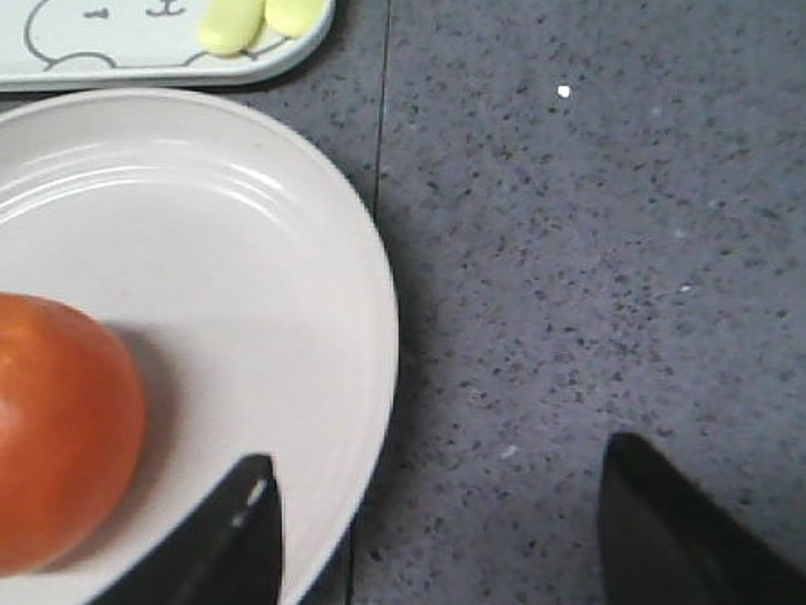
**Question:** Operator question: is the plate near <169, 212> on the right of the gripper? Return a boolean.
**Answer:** False

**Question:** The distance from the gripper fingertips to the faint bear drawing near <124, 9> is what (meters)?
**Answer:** 0.296

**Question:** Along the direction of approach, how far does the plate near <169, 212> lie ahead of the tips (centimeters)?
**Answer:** 17.9

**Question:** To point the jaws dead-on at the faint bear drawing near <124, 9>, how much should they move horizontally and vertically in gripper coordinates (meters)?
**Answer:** left by 0.123, up by 0.044

